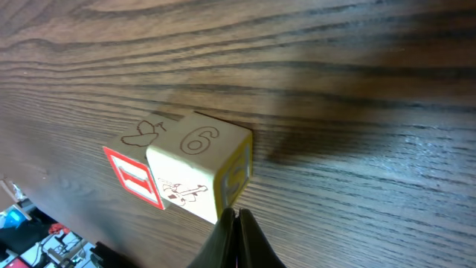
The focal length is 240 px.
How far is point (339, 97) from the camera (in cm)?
7.3
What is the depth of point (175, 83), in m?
0.106
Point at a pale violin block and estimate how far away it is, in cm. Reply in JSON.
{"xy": [198, 156], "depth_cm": 8.7}
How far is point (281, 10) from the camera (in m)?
0.067
